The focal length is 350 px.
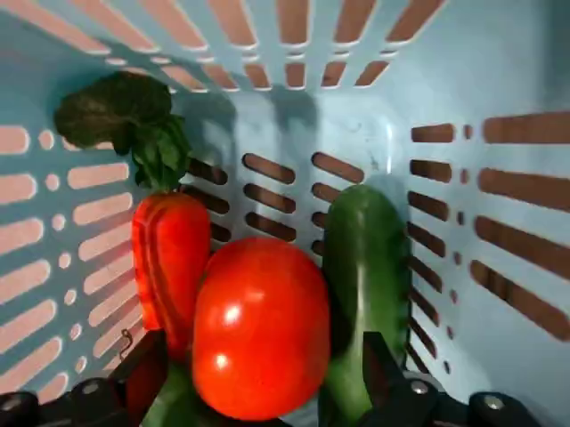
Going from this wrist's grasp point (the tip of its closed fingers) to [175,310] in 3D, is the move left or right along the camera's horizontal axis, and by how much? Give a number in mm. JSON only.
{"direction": "left", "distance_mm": 52}

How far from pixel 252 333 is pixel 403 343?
8.6cm

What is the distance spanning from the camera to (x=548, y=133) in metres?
0.080

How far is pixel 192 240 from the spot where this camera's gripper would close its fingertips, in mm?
64

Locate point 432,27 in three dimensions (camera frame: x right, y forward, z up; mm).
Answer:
(43, 101, 56)

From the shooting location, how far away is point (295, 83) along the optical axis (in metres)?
0.175

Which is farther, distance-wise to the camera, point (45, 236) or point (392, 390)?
point (45, 236)

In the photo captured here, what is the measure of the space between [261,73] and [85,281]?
130 millimetres

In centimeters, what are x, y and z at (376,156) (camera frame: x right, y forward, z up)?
(5.1, 19.4, 3.3)

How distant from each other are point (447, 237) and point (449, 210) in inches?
0.45

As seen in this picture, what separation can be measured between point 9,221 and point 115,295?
0.223 ft

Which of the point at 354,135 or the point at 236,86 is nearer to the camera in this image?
the point at 236,86

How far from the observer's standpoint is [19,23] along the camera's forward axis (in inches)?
3.61

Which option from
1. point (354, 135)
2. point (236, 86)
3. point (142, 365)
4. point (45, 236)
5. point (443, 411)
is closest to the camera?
point (443, 411)

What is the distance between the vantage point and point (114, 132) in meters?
0.168

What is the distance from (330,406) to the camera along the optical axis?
190 millimetres

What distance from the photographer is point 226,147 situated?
20.3 cm

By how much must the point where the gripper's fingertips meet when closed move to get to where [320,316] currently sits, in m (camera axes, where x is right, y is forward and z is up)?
(0.025, 0.007, 0.007)

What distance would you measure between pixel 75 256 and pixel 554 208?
18.1 centimetres

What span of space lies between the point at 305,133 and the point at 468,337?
0.131 m

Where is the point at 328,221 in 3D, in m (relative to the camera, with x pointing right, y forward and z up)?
(0.023, 0.193, -0.004)

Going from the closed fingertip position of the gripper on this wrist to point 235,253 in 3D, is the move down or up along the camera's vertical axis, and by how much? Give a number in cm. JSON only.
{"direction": "up", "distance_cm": 3.6}

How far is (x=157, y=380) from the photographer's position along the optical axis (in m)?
0.129

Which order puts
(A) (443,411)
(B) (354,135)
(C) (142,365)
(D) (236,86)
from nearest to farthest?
1. (A) (443,411)
2. (C) (142,365)
3. (D) (236,86)
4. (B) (354,135)

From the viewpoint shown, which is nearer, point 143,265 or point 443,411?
point 443,411

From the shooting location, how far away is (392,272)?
0.574 feet

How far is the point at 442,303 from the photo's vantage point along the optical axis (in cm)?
14.4
